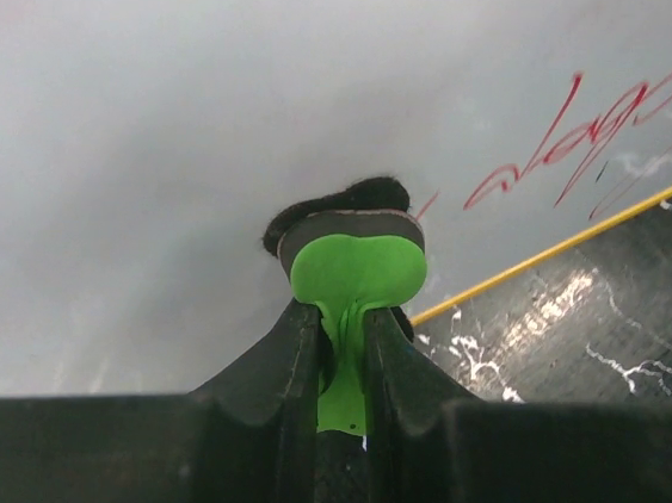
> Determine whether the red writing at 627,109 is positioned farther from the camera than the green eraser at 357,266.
yes
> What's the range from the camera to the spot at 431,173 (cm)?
About 13.1cm from the camera.
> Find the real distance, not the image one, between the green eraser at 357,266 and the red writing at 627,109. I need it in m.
That's roughly 0.095m.
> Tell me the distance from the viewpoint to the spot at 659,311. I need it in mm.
About 221mm from the camera.
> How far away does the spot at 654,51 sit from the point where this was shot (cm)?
That's 12.8cm.
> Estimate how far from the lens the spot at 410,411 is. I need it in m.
That's 0.070m.
